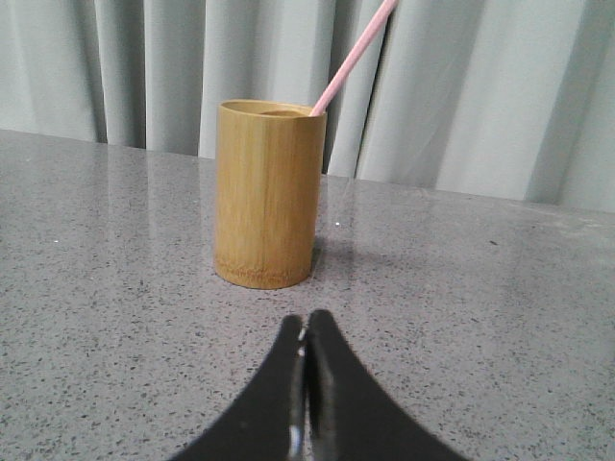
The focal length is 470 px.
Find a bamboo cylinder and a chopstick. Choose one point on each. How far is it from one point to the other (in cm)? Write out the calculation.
Bamboo cylinder: at (268, 194), depth ≈ 32.4 cm
Chopstick: at (353, 56), depth ≈ 31.8 cm
Difference in the image plane ≈ 10.8 cm
Depth difference = 32.4 - 31.8 = 0.6 cm
Distance = sqrt(difference in the image plane^2 + depth difference^2) = sqrt(10.8^2 + 0.6^2) = 10.8 cm
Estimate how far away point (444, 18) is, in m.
0.62
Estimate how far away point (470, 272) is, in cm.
41.8
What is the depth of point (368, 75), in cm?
64.5
